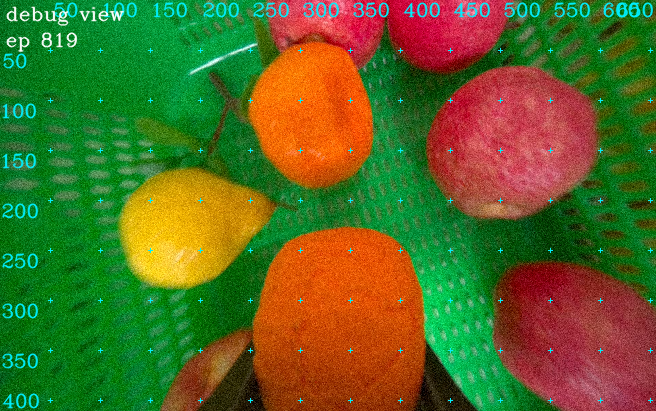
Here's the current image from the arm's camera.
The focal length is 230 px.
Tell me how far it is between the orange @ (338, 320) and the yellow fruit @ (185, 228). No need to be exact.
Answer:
around 8 centimetres
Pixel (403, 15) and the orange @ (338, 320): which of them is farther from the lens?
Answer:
pixel (403, 15)
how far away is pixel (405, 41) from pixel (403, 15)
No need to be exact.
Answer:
around 1 centimetre
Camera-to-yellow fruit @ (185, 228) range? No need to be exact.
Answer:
around 10 centimetres
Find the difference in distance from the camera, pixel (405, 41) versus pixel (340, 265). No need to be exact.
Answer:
around 4 centimetres
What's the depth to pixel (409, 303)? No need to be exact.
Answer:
around 7 centimetres
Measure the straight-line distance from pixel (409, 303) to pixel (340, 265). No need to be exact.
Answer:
around 2 centimetres
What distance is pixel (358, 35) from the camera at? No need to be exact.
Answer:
around 10 centimetres
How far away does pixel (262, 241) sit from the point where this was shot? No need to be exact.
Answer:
around 14 centimetres
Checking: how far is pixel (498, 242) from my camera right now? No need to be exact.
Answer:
around 13 centimetres
